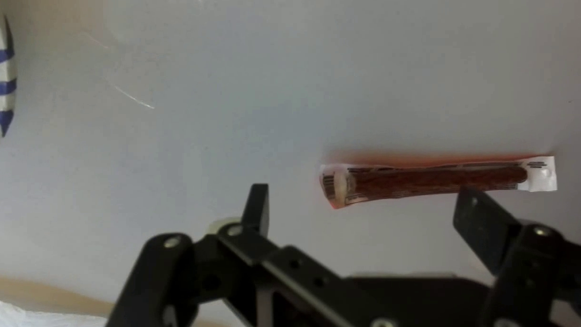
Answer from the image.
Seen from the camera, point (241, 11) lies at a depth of 19.2 centimeters.
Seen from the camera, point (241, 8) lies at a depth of 19.2 centimeters.
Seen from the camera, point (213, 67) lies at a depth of 20.1 centimeters.
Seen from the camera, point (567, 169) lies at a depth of 35.5 centimeters.
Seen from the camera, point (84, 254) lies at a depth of 22.6 centimeters.
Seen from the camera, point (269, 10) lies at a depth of 19.7 centimeters.
